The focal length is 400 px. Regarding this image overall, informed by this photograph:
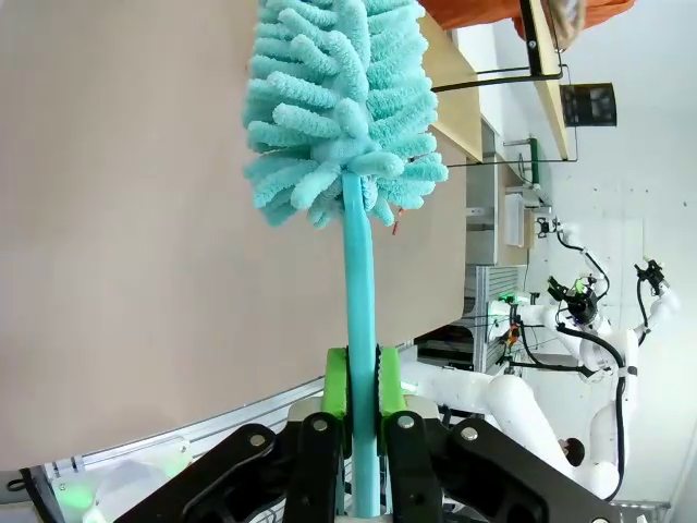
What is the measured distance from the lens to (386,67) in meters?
0.149

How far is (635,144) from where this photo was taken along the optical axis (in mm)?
2925

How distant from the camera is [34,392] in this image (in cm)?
25.9

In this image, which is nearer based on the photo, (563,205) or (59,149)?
(59,149)

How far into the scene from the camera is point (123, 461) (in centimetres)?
45.4

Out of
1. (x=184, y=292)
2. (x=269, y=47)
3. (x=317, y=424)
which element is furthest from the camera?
(x=184, y=292)

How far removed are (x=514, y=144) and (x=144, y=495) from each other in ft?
8.293

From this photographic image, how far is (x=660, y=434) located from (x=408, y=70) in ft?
14.521

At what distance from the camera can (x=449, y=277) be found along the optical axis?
1.077 m

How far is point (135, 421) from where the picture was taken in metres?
0.347

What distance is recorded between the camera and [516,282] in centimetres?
285.9

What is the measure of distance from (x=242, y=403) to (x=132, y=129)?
35.0 centimetres

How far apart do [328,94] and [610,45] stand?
3170 mm

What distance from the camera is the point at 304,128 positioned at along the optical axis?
141 mm

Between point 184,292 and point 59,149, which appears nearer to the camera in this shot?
point 59,149

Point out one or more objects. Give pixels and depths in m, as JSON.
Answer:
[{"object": "duster handle", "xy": [359, 284], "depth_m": 0.143}]

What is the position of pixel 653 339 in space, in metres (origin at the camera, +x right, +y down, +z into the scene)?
(2.863, 0.675, 2.881)

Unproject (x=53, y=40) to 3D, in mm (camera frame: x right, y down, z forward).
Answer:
(-273, -210, 247)
